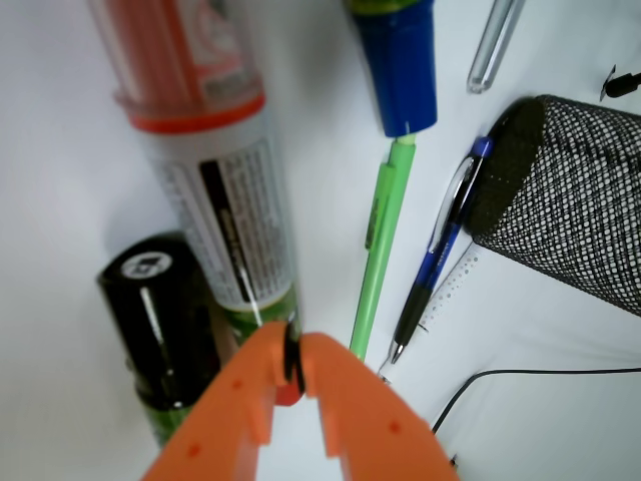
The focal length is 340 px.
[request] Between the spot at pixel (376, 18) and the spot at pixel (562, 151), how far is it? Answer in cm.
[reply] 11.9 centimetres
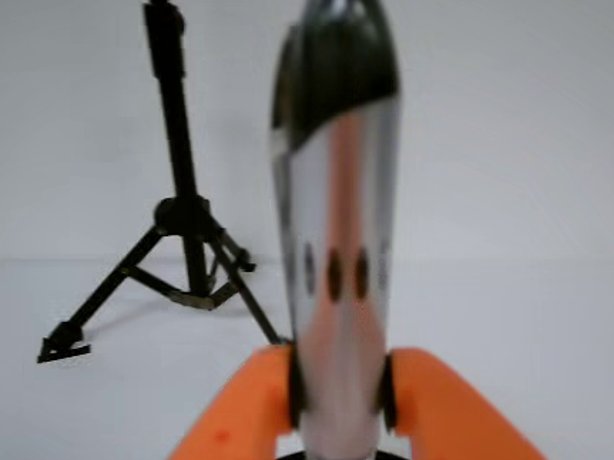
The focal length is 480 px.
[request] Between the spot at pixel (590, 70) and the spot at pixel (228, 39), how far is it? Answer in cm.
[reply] 30.4 centimetres
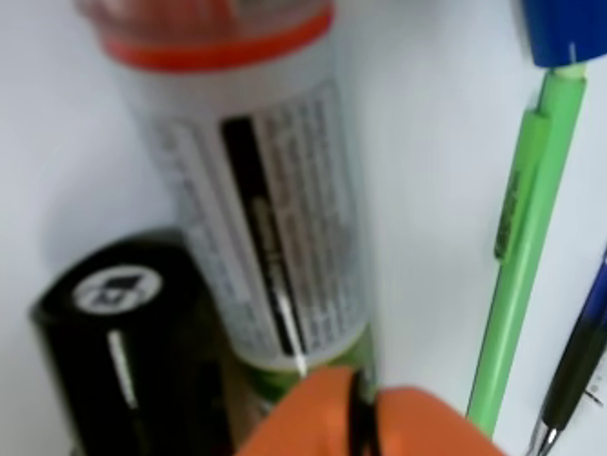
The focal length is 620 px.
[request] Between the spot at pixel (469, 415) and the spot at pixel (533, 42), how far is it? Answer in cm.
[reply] 10.1 centimetres
